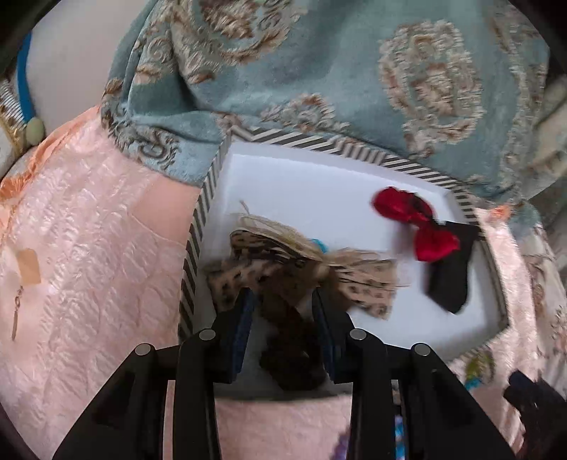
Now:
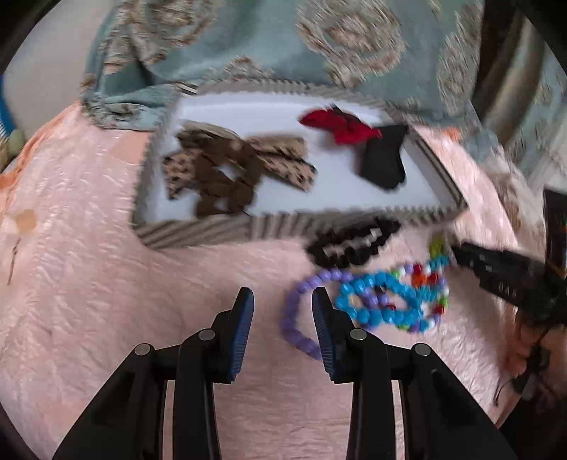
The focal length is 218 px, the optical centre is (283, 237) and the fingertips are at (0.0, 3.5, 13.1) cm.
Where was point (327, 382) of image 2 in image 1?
out of view
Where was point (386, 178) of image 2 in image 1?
[452, 302]
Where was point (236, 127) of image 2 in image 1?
[301, 213]
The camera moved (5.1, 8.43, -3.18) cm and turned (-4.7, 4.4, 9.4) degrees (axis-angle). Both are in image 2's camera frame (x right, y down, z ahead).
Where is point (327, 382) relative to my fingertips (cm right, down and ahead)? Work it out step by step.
In image 1: out of view, so can't triangulate
Depth by eye ≈ 11.2 cm
Right of the camera ≈ 2.7 cm
Down from the camera ≈ 9.0 cm
Offset = (right, down, depth) - fingertips = (2.7, 9.0, 11.2) - (0.0, 3.5, 13.1) = (2.7, 5.5, -1.9) cm
Would closing now pinch that exact spot? no
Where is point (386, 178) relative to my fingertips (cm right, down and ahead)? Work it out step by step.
In image 1: (452, 302)
Lens distortion: too large to triangulate
Depth by eye ≈ 20.3 cm
Right of the camera ≈ 10.7 cm
Down from the camera ≈ -6.2 cm
Offset = (right, down, depth) - fingertips = (10.7, -6.2, 20.3) - (0.0, 3.5, 13.1) = (10.7, -9.7, 7.2) cm
Would closing now pinch that exact spot? no
